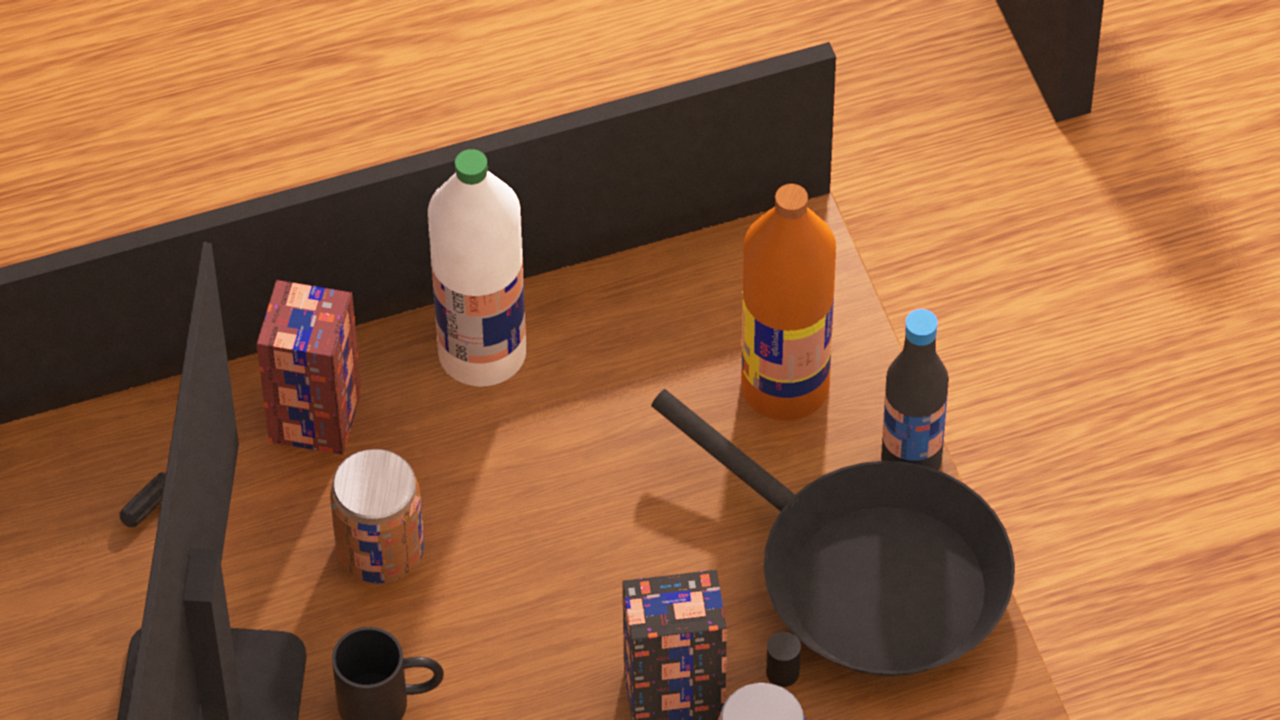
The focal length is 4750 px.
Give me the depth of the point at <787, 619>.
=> 4.51 metres
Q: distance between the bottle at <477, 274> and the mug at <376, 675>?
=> 0.39 metres
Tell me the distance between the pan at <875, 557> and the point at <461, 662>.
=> 0.41 metres
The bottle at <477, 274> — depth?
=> 4.55 metres
